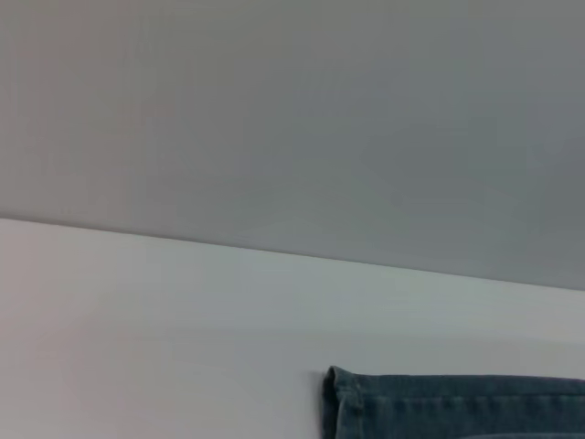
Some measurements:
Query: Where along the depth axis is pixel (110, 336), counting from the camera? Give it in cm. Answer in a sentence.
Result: From where the picture was taken, pixel (110, 336) is about 34.4 cm away.
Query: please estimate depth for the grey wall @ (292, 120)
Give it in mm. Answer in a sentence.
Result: Along the camera's viewing axis, the grey wall @ (292, 120) is 352 mm out.
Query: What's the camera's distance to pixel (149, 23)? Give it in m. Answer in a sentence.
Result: The camera sees pixel (149, 23) at a depth of 0.305 m.
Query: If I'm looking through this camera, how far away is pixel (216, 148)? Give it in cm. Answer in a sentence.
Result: Pixel (216, 148) is at a depth of 36.6 cm.
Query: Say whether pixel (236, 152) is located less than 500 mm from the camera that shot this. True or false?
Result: true
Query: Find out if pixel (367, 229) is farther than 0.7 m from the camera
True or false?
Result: false
